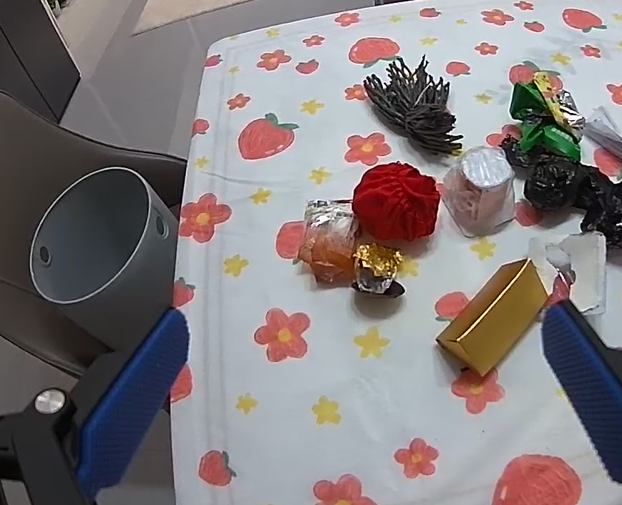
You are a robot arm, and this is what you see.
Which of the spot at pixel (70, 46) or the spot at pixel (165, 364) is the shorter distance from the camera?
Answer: The spot at pixel (165, 364)
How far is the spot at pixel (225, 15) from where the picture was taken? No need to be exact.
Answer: Approx. 2291 mm
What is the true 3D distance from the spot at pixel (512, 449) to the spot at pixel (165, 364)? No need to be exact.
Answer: Approx. 321 mm
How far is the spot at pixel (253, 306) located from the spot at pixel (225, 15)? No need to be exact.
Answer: Approx. 2385 mm
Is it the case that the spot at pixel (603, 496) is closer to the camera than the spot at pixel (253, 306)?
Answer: Yes
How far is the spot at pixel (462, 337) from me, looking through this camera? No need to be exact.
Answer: Approx. 328 mm
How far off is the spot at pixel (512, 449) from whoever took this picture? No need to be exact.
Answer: Approx. 315 mm
